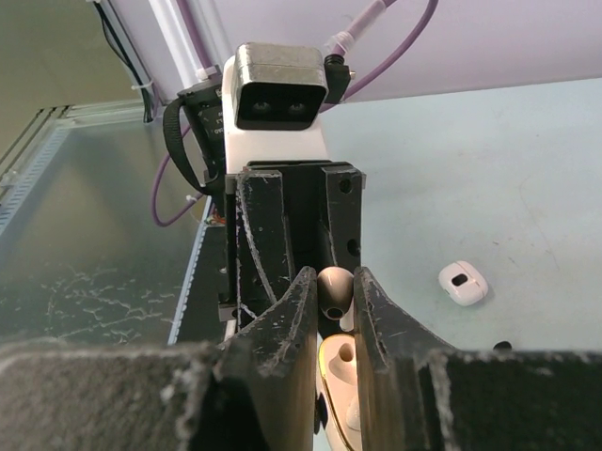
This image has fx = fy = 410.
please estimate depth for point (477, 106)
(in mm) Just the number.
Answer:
685
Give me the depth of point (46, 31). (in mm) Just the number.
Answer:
1038
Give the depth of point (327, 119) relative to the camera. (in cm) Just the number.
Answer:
73.7
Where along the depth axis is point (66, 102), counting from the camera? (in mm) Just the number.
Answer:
964
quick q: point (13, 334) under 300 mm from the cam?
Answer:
No
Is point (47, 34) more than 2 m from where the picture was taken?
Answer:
No
